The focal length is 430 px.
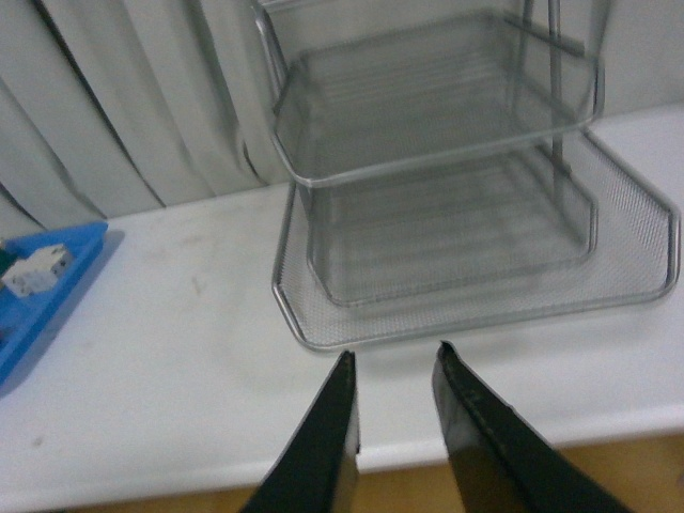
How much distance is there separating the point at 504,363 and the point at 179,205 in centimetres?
58.2

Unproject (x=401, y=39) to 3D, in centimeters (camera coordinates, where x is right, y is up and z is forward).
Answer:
(7.8, 29.5, 56.0)

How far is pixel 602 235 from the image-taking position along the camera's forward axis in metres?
0.32

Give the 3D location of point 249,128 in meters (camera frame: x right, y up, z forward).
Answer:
(-0.133, 0.191, 0.609)

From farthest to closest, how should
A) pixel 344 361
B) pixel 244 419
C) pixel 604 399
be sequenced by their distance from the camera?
pixel 244 419 > pixel 604 399 > pixel 344 361

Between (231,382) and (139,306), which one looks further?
(139,306)

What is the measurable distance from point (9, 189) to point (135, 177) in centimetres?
21.4

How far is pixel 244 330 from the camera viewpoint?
458 millimetres

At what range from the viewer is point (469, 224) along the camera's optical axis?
515 millimetres

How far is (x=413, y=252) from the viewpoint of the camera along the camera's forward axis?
0.50 meters

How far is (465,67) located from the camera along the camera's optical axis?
582mm

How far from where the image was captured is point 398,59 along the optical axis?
1.884ft

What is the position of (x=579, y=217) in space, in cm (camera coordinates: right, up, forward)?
(21.1, 3.9, 37.6)

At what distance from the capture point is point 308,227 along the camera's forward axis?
1.262ft

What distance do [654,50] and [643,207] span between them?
0.43 m

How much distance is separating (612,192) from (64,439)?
514 millimetres

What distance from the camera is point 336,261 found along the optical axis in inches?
20.27

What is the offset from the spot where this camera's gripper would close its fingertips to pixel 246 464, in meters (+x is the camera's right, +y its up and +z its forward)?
(-0.085, -0.139, 0.237)

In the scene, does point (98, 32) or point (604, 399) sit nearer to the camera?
point (604, 399)

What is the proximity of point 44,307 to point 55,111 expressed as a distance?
27.6 cm

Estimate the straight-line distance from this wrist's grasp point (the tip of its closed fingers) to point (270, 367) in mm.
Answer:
329

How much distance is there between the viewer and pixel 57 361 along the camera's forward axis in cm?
48.3

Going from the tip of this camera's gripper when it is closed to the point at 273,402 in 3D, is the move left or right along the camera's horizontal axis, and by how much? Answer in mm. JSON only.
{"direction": "left", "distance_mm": 70}

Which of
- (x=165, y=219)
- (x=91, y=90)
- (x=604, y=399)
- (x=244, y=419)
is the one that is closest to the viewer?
(x=604, y=399)

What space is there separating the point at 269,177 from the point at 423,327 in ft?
1.49

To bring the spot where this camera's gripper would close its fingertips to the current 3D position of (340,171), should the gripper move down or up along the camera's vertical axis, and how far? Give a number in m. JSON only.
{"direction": "up", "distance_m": 0.097}

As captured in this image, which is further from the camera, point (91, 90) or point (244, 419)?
point (91, 90)
